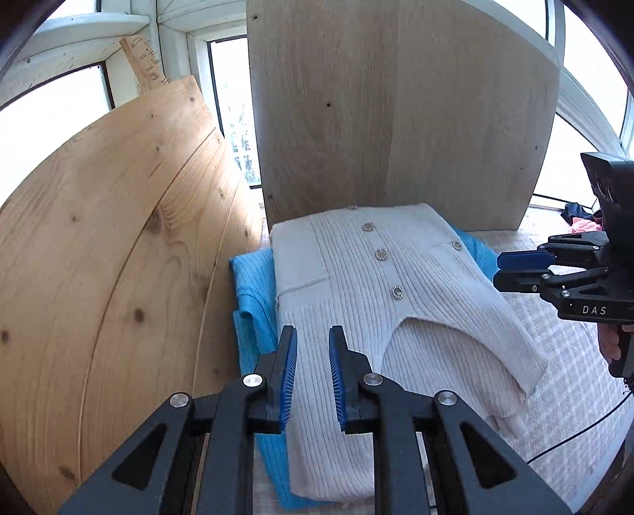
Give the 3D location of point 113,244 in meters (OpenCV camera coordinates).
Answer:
(-0.110, -0.013, 0.101)

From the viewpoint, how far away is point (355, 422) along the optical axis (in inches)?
2.40

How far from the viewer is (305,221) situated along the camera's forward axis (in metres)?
0.224

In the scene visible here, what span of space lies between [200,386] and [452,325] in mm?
181

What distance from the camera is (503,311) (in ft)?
0.478

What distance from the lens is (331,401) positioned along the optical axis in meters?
0.127

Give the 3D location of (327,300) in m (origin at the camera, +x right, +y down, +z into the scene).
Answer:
(0.010, 0.022, 0.166)

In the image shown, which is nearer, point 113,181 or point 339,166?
point 113,181

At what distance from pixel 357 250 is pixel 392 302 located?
0.053 m

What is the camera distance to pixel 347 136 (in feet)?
0.824

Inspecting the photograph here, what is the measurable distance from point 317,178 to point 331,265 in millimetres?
154

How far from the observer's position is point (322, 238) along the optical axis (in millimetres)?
206

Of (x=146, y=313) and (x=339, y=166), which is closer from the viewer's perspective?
(x=146, y=313)

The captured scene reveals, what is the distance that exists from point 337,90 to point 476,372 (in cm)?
28.5

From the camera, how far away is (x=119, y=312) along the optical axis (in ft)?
0.319

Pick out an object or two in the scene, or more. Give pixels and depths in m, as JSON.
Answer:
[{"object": "pale board", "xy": [396, 119], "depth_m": 0.234}, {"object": "folded cardigan", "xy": [380, 285], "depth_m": 0.171}]

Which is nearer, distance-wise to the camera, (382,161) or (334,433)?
(334,433)

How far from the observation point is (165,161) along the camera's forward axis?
0.506 feet
